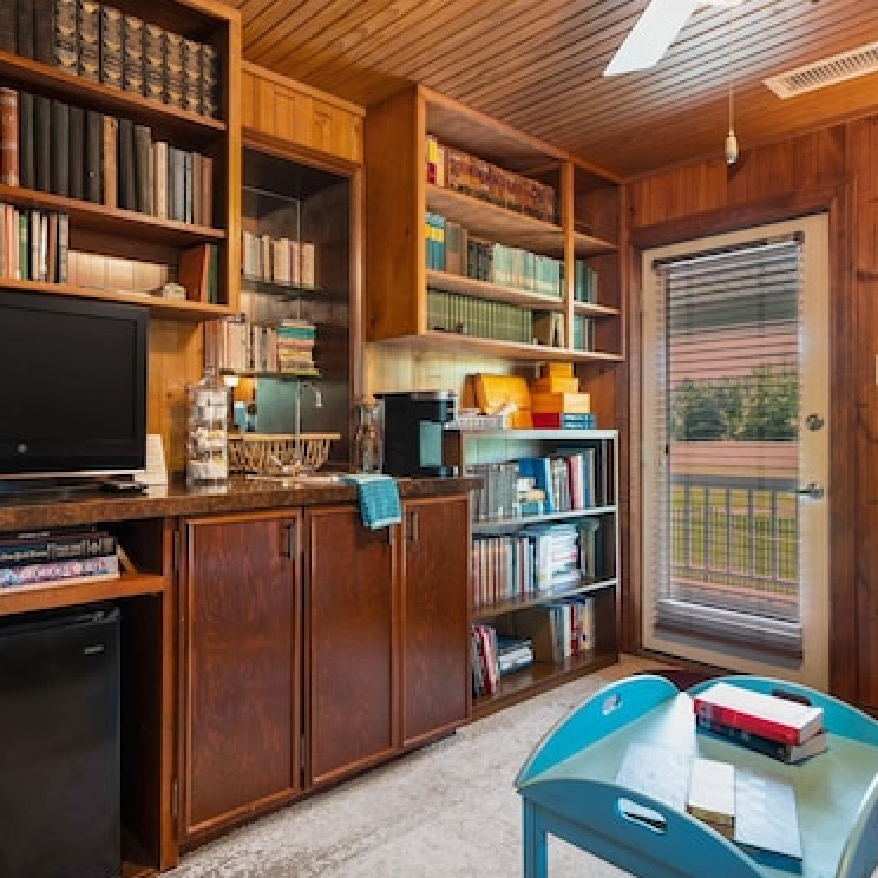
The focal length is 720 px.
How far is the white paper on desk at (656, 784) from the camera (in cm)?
143.8
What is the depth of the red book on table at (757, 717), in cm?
163.1
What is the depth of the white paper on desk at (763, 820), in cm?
129.2
